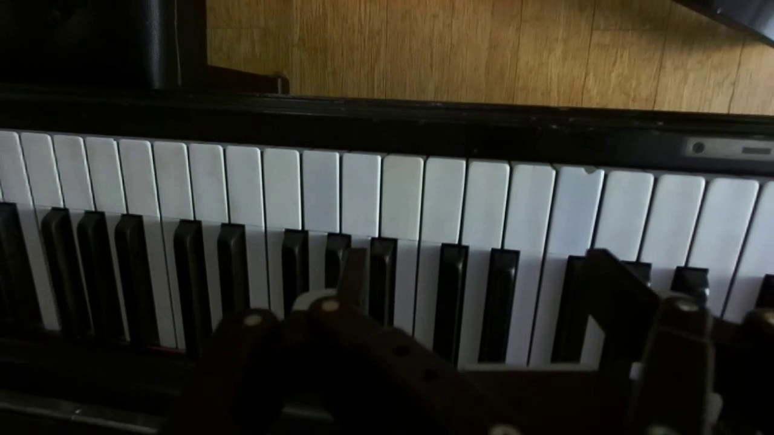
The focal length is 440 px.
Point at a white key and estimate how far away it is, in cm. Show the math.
Location: (732, 192)
Edges: (693, 236), (740, 249)
Size in pixels = sqrt((740 - 693)**2 + (249 - 236)**2) = 49 px
True size ~ 2.3 cm
Depth = focal length * true size / size in pixels = 440 * 2.3 / 49 = 20.7 cm
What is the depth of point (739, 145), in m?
0.231
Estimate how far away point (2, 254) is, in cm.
30.0
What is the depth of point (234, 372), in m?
0.092
